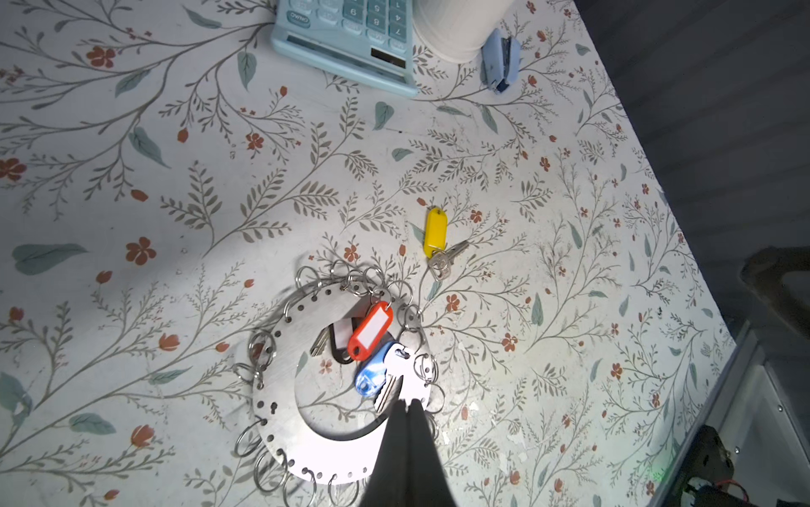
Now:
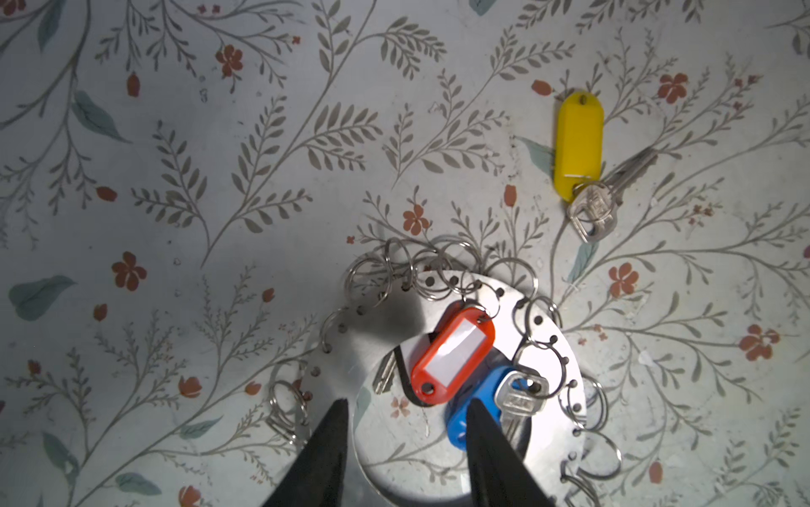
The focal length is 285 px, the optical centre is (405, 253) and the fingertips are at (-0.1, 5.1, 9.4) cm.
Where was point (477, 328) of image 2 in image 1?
[385, 314]
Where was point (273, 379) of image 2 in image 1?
[239, 341]
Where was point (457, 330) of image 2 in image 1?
[376, 313]
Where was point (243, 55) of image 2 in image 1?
[263, 141]
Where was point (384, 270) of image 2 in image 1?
[329, 278]
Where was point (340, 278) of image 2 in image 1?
[300, 280]
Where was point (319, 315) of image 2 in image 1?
[281, 300]
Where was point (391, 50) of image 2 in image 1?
[350, 164]
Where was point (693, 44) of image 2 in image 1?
[484, 200]
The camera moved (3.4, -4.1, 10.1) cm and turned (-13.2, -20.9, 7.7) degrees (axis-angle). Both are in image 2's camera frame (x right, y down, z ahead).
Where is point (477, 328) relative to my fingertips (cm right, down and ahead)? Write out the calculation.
Match in image 1: (385, 314)
Lens distortion: small
Without the rotation = (385, 314) rotated by (13.2, 20.9, -7.7) degrees = (495, 243)
Parallax in y = 243 - 328 = -85 px
Pixels from centre = 243 - 253 = -10 px
Depth = (focal length × move down - pixels from centre × move ahead) / parallax = (285 × (-4.1) - (-10) × 10.1) / (-85) = (-1168.5 - (-101)) / (-85) = -1067.5 / (-85) = 12.6 cm
Right of the camera ≈ 3.2 cm
Down from the camera ≈ 3.1 cm
Offset = (right, down, depth) - fingertips = (3.2, 3.1, 12.6) - (-0.1, 5.1, 9.4) = (3.3, -2.0, 3.2) cm
Would closing now pinch that exact spot? no
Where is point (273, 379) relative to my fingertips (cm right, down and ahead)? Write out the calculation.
Match in image 1: (239, 341)
Lens distortion: small
Without the rotation = (239, 341) rotated by (13.2, 20.9, -7.7) degrees = (369, 278)
Parallax in y = 278 - 379 = -101 px
Pixels from centre = 278 - 253 = 25 px
Depth = (focal length × move down - pixels from centre × move ahead) / parallax = (285 × (-4.1) - 25 × 10.1) / (-101) = (-1168.5 - 252.5) / (-101) = -1421 / (-101) = 14.1 cm
Right of the camera ≈ -6.5 cm
Down from the camera ≈ 5.8 cm
Offset = (right, down, depth) - fingertips = (-6.5, 5.8, 14.1) - (-0.1, 5.1, 9.4) = (-6.4, 0.7, 4.7) cm
Would closing now pinch that exact spot? no
